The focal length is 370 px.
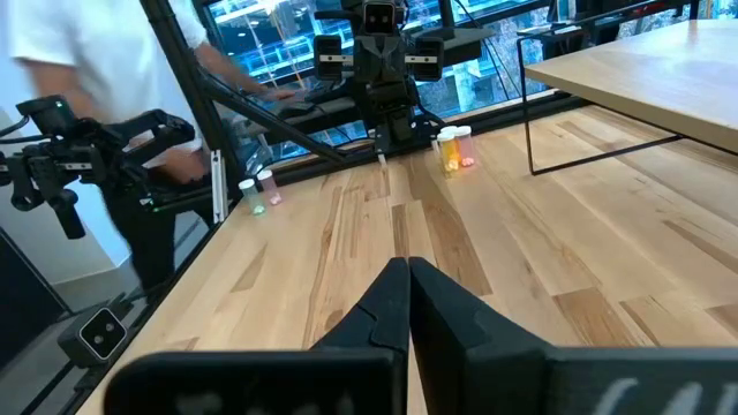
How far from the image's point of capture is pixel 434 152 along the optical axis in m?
0.703

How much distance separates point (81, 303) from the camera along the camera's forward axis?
2.429 meters

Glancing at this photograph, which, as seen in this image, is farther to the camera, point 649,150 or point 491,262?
point 649,150

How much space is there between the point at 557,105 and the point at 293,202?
528 millimetres

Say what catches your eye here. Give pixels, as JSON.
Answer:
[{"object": "white shirt", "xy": [69, 46]}]

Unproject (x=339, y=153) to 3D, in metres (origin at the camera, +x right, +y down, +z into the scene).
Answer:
(-0.075, -0.109, 0.764)

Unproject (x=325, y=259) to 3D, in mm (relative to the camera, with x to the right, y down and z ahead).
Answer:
(-63, 65, 467)

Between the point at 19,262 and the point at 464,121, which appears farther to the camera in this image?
the point at 19,262

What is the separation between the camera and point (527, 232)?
0.405 metres

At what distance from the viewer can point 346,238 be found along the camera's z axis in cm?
50.5

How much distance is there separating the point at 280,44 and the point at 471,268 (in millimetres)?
3557

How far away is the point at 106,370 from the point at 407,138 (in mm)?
577

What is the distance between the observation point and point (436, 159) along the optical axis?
2.184 feet

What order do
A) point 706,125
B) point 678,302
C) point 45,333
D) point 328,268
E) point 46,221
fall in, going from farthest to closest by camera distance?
point 46,221 > point 45,333 > point 328,268 > point 678,302 > point 706,125

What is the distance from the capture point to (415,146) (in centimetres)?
73.0

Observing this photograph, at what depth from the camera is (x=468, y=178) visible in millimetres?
567

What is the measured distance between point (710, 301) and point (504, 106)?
1.884 ft

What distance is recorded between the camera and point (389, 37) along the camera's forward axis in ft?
1.709
